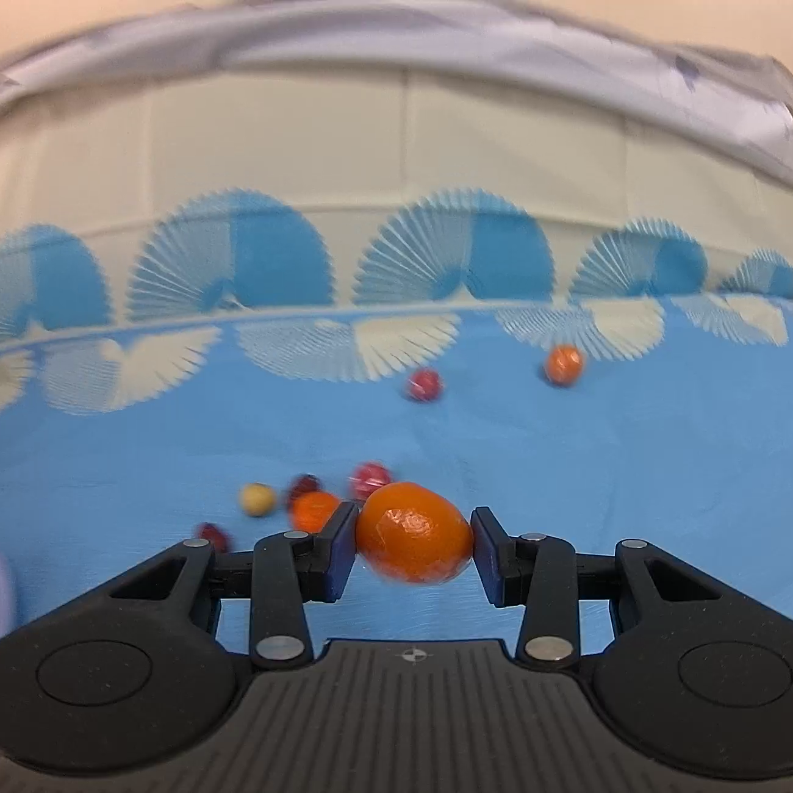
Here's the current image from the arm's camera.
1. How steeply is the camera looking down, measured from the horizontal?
~37°
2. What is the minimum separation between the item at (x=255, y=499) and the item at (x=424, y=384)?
~16.6 centimeters
